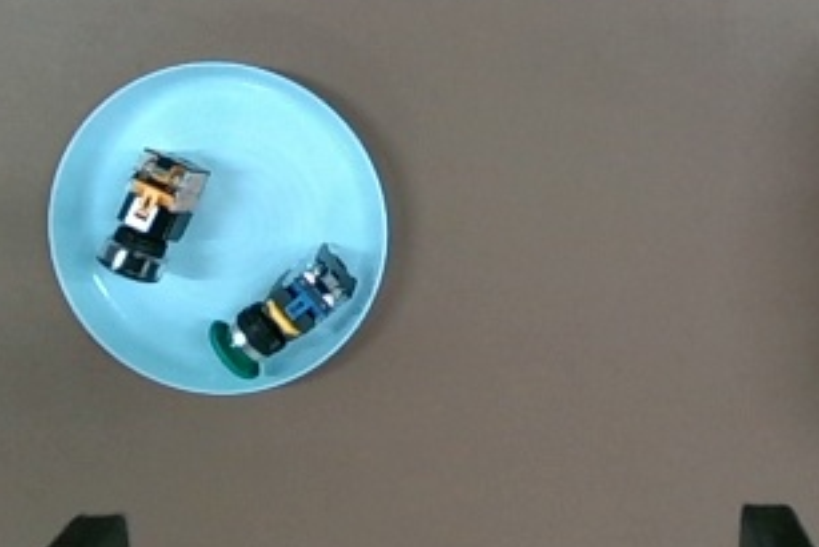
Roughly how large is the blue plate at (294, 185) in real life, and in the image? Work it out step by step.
Real span ≈ 18.4 cm
Opposite edges: (99, 109), (336, 347)
Apparent span = √((336 - 99)² + (347 - 109)²) = 336 px
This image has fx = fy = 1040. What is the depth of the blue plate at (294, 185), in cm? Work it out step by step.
Depth = focal length · real span / apparent span = 1040 · 18.4 / 336 = 57.0 cm
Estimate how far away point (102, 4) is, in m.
0.570
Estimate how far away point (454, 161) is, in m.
0.580
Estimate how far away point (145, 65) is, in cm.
57.4
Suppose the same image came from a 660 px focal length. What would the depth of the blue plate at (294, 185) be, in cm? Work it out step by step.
Depth = focal length · real span / apparent span = 660 · 18.4 / 336 = 36.1 cm
